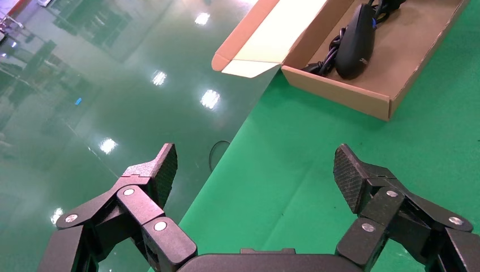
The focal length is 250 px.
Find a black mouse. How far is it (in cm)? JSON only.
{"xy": [355, 49], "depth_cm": 38.0}
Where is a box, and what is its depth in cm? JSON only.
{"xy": [282, 36], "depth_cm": 49.7}
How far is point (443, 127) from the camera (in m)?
0.32
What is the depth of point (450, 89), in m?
0.33
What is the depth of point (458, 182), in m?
0.29
